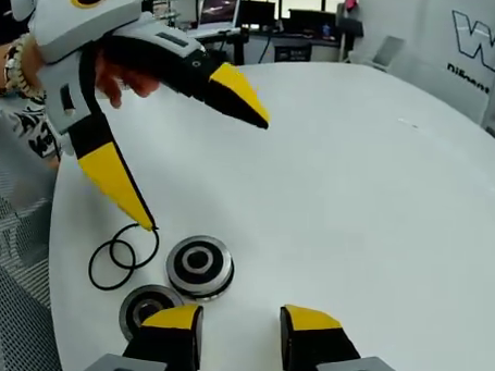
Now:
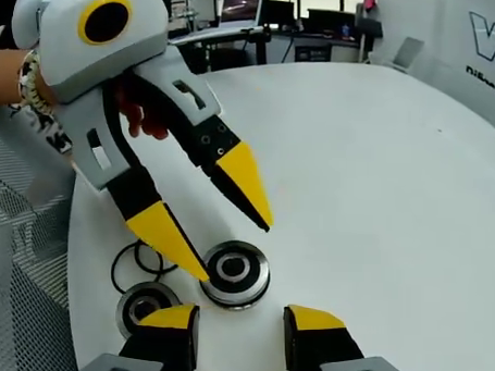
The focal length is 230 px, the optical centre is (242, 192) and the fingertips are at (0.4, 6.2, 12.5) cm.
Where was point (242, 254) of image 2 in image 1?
[206, 247]
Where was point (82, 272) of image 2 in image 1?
[62, 270]
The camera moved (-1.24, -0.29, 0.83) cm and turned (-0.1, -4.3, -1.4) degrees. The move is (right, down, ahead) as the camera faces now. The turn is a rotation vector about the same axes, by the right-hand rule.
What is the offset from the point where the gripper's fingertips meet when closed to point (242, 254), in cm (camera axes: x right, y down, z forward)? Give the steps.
Match in image 1: (206, 247)
Lens distortion: small
With the camera's turn undone = (206, 247) rotated by (0.1, 4.3, 1.4) degrees = (222, 245)
Parallax in x = 222 − 242 = -20 px
Pixels from centre = 222 − 242 = -20 px
Depth = (focal length × move right − pixels from centre × move ahead) / parallax = (230 × (-1.24) − (-20) × 0.83) / (-20) = (-285.2 − (-16.6)) / (-20) = -268.6 / (-20) = 13.4 cm
Right of the camera = (x − centre x) × depth / focal length = (242 − 242) × 13.4 / 230 = 0.0 cm
Down from the camera = (y − centre y) × depth / focal length = (254 − 192) × 13.4 / 230 = 3.6 cm
Offset = (right, down, depth) − fingertips = (0.0, 3.6, 13.4) − (0.4, 6.2, 12.5) = (-0.4, -2.6, 0.9) cm
Between the fingers? no
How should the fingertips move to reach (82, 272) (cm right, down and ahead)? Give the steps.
Match in image 1: (62, 270)
Lens distortion: too large to triangulate
Depth by eye ≈ 14.3 cm
Right of the camera ≈ -12.7 cm
Down from the camera ≈ 6.3 cm
Offset = (right, down, depth) − fingertips = (-12.7, 6.3, 14.3) − (0.4, 6.2, 12.5) = (-13.1, 0.1, 1.8) cm
Between the fingers? no
